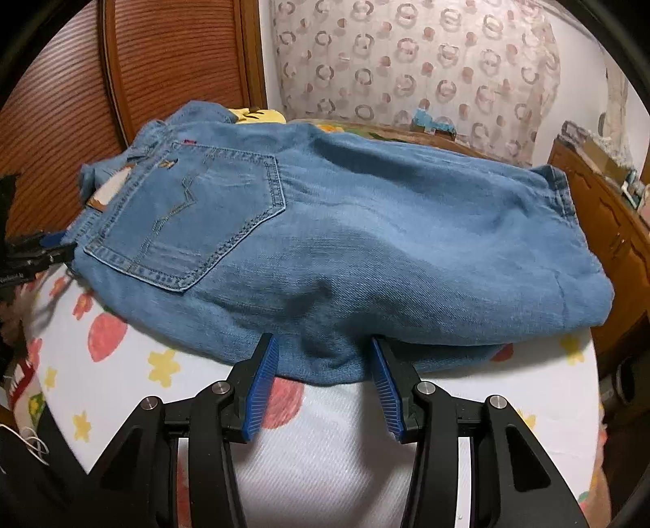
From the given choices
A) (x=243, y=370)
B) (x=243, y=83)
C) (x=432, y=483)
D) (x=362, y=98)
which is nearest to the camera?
(x=432, y=483)

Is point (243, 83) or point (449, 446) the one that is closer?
point (449, 446)

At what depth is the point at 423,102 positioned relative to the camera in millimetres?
1494

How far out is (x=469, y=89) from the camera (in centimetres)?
124.0

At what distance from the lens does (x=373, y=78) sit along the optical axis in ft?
4.949

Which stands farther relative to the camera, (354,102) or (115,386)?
(354,102)

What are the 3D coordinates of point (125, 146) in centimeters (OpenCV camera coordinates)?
(-70.6, -49.6, 65.7)

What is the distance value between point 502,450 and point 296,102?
2.470 metres

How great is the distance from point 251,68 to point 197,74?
0.415 metres

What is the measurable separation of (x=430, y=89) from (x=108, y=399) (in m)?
2.192

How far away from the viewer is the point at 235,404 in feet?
0.237

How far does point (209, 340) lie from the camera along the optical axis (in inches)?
5.78

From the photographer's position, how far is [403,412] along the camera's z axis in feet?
0.227

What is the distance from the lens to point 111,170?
0.315m

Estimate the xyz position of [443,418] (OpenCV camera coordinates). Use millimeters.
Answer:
(36, 40, 62)

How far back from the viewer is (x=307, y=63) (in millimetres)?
1583

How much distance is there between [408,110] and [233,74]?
1314 millimetres
